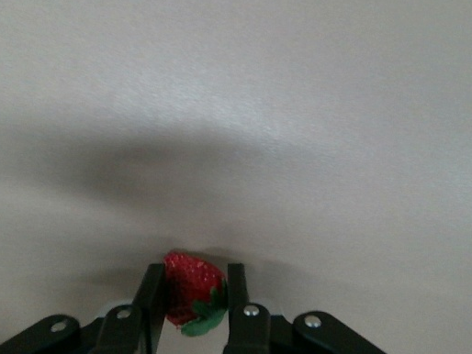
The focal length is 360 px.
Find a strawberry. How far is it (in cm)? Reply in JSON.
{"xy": [197, 301], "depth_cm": 14.9}
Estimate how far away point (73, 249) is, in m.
0.176
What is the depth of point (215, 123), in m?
0.179
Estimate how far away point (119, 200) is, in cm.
17.7
